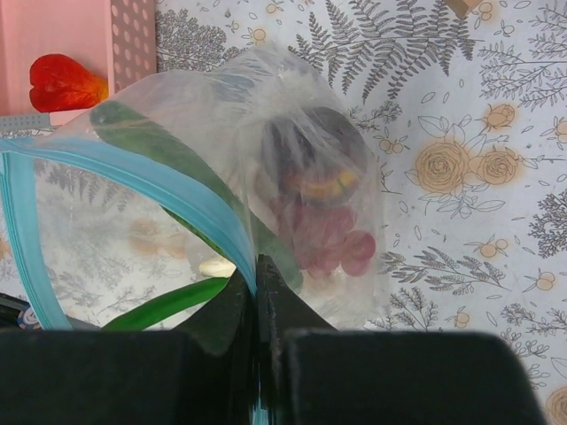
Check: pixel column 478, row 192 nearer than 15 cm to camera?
Nope.
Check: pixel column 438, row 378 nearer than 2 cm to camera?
Nope.
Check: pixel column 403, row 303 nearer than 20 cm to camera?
Nope.
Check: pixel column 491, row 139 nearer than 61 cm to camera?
Yep.
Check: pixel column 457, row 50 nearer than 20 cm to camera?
Nope.
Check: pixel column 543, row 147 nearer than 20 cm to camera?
Nope.
